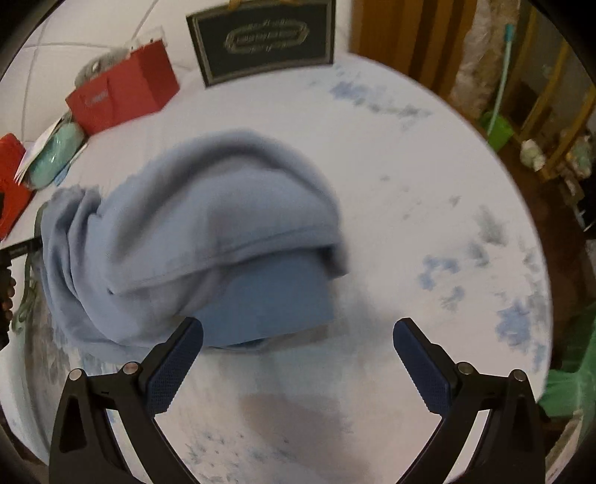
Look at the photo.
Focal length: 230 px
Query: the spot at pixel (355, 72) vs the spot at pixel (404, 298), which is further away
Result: The spot at pixel (355, 72).
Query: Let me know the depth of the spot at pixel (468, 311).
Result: 17.0 cm.
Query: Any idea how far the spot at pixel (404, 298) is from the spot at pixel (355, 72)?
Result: 45.2 cm.
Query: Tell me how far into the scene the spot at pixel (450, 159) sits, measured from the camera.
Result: 24.9 cm.
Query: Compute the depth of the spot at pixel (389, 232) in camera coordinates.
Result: 20.7 cm.
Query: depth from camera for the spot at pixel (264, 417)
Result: 14.8 cm.
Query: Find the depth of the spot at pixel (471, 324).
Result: 16.5 cm.
